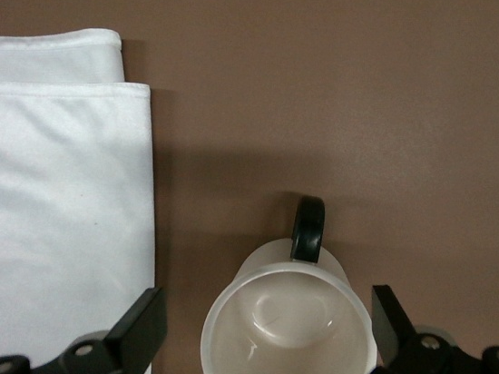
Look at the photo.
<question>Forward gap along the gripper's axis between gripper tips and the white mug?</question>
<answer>approximately 0.096m</answer>
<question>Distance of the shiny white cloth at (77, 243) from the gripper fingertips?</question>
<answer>approximately 0.192m</answer>
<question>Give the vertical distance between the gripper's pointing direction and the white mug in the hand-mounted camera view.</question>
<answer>down 0.072m</answer>
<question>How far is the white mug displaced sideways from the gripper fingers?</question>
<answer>right 0.009m</answer>
